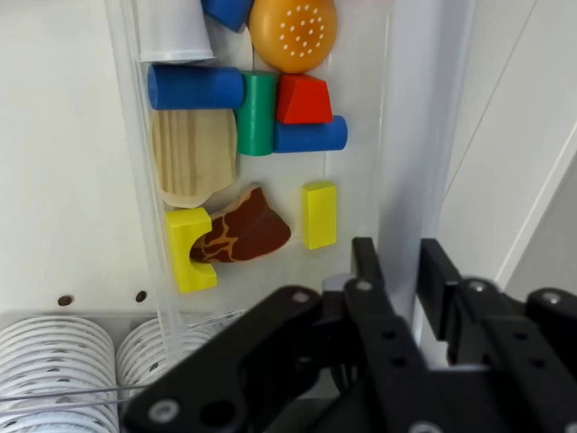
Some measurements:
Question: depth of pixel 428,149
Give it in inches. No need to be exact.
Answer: It's 6 inches away.

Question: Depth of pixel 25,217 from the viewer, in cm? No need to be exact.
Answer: It's 32 centimeters away.

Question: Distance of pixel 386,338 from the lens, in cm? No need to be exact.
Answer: Pixel 386,338 sits about 10 centimeters away.

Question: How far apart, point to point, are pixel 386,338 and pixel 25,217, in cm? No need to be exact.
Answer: roughly 31 centimeters

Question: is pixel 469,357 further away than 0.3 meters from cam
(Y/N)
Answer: N.

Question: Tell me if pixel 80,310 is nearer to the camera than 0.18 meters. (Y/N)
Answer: N.

